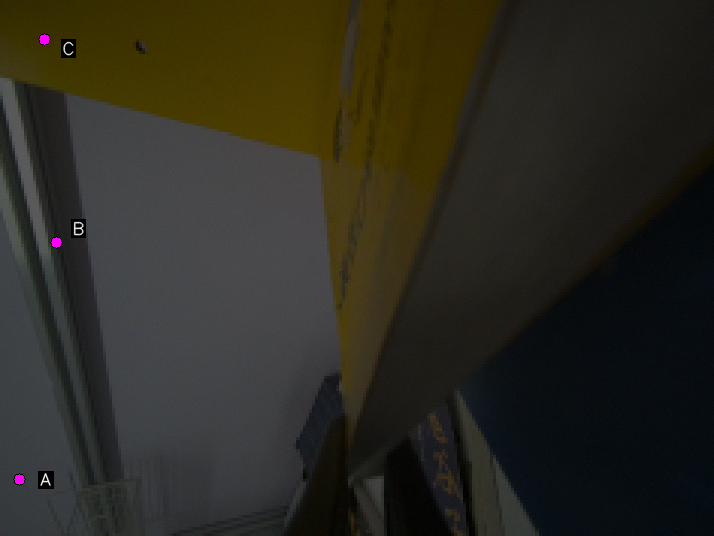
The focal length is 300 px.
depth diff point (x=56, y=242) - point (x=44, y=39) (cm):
13.6
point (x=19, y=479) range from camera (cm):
50.3
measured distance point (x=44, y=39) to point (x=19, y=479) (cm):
65.6
